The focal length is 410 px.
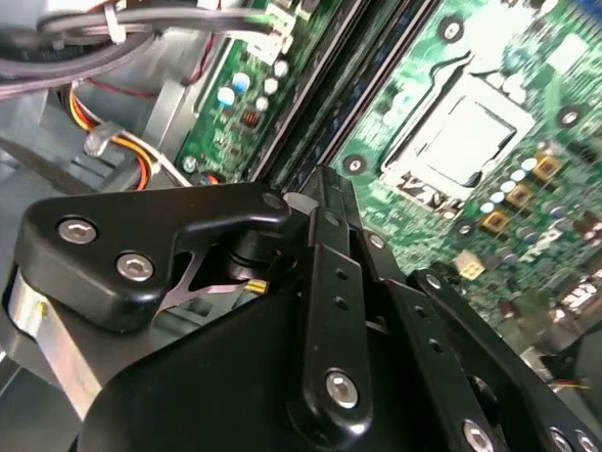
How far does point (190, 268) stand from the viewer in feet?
0.331

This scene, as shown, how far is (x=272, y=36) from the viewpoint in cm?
15.4

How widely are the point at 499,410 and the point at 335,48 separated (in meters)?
0.144

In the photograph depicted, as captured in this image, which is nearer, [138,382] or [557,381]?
[138,382]

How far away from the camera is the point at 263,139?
0.639 feet

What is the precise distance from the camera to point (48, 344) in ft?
0.241

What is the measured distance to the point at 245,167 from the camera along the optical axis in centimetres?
21.0

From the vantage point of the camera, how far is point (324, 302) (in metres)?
0.083

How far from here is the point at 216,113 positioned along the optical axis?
7.71 inches

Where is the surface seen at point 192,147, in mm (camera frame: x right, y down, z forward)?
(-55, -40, 206)

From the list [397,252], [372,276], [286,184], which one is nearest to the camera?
[372,276]

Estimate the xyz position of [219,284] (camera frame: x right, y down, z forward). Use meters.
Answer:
(-0.022, 0.016, 0.111)

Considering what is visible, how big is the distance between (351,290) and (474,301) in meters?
0.195

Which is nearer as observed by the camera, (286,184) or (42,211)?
(42,211)

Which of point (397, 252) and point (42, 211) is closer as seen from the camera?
point (42, 211)

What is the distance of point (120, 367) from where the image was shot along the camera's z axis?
67 millimetres

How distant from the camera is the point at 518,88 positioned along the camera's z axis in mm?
186

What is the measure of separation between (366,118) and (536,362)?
6.90 inches

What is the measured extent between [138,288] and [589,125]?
0.727 ft

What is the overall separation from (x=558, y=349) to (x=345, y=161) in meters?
0.160

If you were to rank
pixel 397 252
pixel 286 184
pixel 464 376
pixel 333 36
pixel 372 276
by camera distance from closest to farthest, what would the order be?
pixel 464 376 < pixel 372 276 < pixel 333 36 < pixel 286 184 < pixel 397 252

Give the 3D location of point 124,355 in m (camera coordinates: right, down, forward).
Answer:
(-0.031, 0.022, 0.070)

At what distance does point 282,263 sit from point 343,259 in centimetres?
2.0
